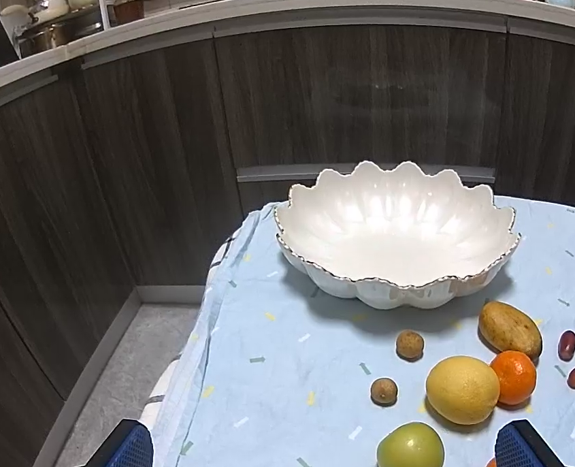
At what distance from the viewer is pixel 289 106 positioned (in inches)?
33.54

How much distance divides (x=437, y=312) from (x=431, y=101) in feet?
1.77

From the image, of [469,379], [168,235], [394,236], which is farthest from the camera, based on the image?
[168,235]

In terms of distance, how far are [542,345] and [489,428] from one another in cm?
10.4

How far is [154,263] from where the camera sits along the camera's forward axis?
114.1 centimetres

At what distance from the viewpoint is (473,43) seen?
2.321 feet

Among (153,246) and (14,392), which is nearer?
(14,392)

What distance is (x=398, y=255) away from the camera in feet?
1.63

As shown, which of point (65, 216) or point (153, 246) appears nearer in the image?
point (65, 216)

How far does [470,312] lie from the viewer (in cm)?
40.5

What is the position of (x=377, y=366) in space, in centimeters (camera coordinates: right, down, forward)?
(8.1, 12.0, 35.9)

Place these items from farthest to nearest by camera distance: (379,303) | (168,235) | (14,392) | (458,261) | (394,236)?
(168,235)
(14,392)
(394,236)
(458,261)
(379,303)

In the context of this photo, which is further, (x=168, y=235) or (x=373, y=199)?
(x=168, y=235)

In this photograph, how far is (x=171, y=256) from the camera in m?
1.12

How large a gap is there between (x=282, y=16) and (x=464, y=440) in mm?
776

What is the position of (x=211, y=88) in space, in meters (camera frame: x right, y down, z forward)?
(-0.164, -0.315, 0.855)

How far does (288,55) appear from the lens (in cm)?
79.4

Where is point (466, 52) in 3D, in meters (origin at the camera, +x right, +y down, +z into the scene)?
(0.337, -0.372, 0.719)

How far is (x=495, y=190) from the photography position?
0.86m

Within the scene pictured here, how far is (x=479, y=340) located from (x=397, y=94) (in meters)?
0.58

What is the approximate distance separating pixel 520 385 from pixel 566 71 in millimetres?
723

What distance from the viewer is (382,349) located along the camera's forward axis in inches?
14.84

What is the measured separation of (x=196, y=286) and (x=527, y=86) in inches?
38.51
